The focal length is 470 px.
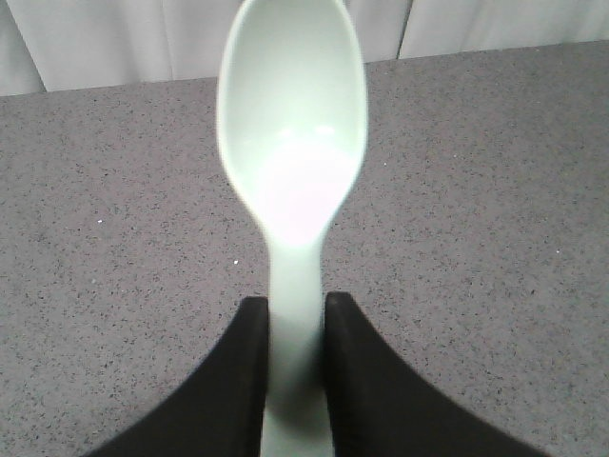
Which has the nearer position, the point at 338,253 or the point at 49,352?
the point at 49,352

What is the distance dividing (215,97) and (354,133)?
531mm

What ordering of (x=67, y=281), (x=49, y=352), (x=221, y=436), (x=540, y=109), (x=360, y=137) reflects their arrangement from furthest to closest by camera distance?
(x=540, y=109) > (x=67, y=281) > (x=49, y=352) > (x=360, y=137) > (x=221, y=436)

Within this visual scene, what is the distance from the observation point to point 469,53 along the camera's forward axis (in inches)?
28.55

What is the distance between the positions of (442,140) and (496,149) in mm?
67

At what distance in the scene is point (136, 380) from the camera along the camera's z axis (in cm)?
42.0

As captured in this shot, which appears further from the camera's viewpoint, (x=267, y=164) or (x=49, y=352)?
(x=49, y=352)

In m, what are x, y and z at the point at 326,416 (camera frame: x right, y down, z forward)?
(0.009, 0.053, 0.120)

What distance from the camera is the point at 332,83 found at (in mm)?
147

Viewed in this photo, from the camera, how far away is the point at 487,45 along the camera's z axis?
0.733 m

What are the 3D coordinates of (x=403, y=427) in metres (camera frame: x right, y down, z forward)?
(0.015, 0.030, 0.065)

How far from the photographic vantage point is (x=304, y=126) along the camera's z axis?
0.146 meters

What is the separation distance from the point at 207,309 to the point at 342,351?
15.21 inches

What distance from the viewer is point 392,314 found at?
468 millimetres

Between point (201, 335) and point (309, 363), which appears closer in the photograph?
point (309, 363)

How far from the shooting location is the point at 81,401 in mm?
409

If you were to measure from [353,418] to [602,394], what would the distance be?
459mm

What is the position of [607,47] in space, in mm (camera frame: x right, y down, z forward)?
(498, -256, 750)

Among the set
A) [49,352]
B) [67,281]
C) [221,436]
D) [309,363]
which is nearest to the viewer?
[221,436]

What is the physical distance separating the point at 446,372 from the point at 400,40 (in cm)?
47.2

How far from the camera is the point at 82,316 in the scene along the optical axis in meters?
0.453

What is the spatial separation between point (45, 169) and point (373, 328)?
0.557 metres

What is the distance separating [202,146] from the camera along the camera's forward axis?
1.938 feet
